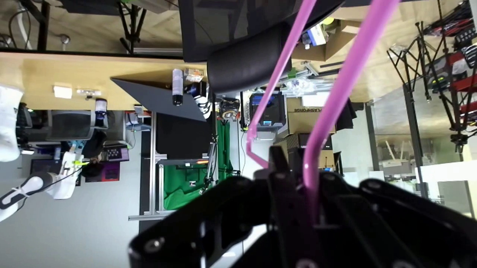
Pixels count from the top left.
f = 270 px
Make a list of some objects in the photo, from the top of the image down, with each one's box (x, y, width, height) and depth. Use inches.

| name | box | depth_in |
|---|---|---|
| black monitor | [179, 0, 165, 62] | 33.7 |
| cardboard box | [292, 20, 68, 42] | 72.9 |
| black cylindrical bottle | [172, 69, 11, 37] | 53.7 |
| white small box | [53, 86, 19, 13] | 62.6 |
| cardboard box | [287, 98, 49, 36] | 149.5 |
| green cloth | [164, 121, 69, 89] | 140.0 |

